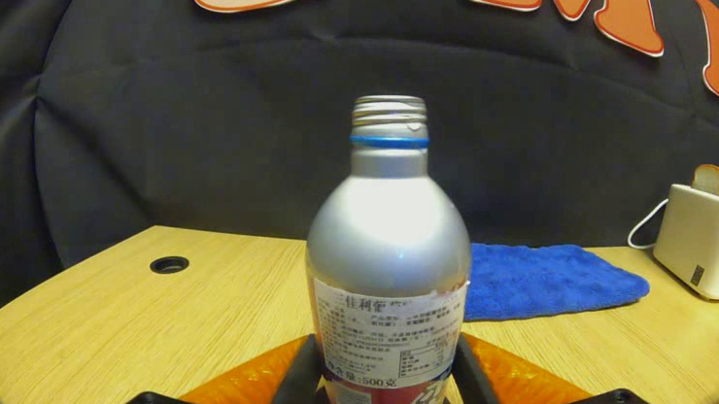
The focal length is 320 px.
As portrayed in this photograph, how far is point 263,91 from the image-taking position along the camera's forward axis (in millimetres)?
380

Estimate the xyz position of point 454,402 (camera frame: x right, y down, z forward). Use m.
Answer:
(0.059, 0.148, 0.156)

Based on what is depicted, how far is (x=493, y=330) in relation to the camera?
0.233 meters

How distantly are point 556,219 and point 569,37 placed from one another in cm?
32.6

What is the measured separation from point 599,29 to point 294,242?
607mm

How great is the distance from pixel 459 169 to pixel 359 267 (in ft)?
1.141

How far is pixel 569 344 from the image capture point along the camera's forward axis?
0.195m

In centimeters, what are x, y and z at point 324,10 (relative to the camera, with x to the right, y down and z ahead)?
(-5.2, -28.8, 33.7)

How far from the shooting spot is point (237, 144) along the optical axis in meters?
0.406

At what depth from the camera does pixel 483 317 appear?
0.825ft

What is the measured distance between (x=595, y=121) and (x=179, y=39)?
64.9cm

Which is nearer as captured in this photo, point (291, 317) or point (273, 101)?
point (291, 317)

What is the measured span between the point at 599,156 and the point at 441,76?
282mm

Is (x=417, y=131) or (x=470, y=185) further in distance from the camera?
(x=470, y=185)

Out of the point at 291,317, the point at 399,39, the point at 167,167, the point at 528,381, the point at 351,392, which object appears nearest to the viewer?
the point at 528,381

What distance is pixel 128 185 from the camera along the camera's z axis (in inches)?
17.06

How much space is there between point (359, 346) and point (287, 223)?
0.366 meters

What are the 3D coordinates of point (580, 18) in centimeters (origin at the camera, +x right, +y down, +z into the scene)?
(32.1, -31.8, 29.5)

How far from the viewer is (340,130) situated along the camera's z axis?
393mm

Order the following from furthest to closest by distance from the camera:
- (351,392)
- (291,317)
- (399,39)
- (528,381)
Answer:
(399,39), (291,317), (351,392), (528,381)

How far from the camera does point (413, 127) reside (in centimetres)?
9.5

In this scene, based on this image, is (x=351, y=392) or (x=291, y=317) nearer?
(x=351, y=392)

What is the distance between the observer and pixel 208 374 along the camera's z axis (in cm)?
17.3
